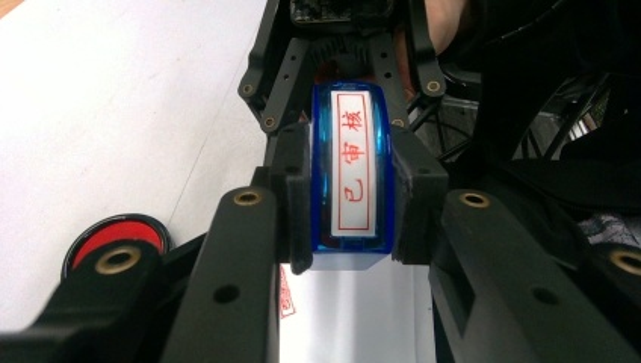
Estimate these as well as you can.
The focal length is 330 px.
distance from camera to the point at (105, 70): 35.4 cm
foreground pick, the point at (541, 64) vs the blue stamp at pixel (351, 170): The blue stamp at pixel (351, 170)
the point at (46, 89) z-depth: 33.0 cm
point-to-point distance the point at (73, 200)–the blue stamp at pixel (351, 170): 25.7 cm
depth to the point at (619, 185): 28.6 cm
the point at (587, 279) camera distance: 6.3 cm
